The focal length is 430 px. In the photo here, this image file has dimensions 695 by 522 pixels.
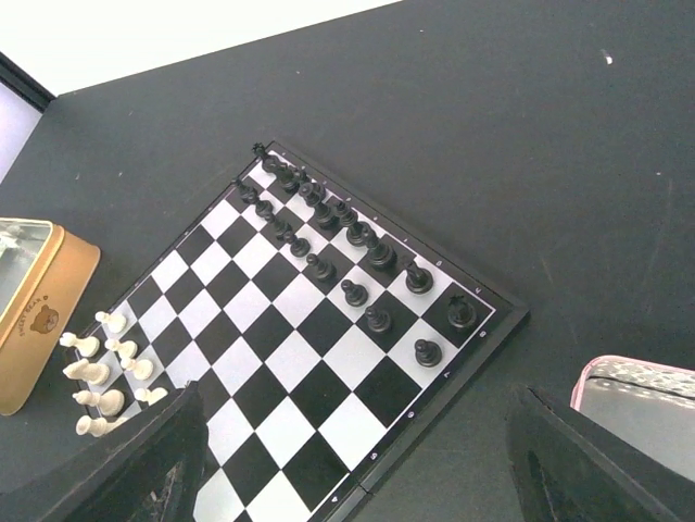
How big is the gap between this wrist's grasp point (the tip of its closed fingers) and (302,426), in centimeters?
18.6

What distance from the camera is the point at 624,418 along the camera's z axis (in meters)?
0.216

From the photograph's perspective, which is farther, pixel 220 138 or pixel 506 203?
pixel 220 138

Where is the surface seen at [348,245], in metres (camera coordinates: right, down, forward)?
(0.004, -0.013, 0.315)

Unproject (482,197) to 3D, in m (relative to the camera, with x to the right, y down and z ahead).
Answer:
(0.101, -0.047, 0.308)

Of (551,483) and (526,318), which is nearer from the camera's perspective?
(551,483)

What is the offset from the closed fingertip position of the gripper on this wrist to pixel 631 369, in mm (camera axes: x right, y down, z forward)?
(131, 16, 100)

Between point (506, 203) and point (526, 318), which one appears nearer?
point (526, 318)

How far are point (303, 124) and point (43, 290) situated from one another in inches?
11.71

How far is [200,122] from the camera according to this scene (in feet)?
1.631

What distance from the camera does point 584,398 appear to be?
8.91 inches

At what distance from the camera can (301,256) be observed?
0.326 meters

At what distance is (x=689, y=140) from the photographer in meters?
0.269

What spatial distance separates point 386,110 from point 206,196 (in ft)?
0.643

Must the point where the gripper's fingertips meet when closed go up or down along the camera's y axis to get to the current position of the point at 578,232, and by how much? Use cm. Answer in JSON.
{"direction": "up", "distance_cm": 5.3}

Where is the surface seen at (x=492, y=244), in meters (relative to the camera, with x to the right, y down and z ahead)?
(0.102, -0.012, 0.289)

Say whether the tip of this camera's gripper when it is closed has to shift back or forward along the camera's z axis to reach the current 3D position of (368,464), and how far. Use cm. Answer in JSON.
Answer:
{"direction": "forward", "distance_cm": 14.5}

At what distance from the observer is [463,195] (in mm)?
314

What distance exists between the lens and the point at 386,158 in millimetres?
360

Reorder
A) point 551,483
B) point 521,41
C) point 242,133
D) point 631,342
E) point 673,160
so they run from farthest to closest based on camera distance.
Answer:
point 242,133 → point 521,41 → point 673,160 → point 631,342 → point 551,483

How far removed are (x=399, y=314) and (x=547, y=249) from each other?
0.105m

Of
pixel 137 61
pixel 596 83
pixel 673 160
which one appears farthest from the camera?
pixel 137 61

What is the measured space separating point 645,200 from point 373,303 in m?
0.183

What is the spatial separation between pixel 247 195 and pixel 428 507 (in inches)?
10.77

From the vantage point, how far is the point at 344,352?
277 mm

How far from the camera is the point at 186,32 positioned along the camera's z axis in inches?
22.51

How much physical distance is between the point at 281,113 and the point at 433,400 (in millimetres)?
330
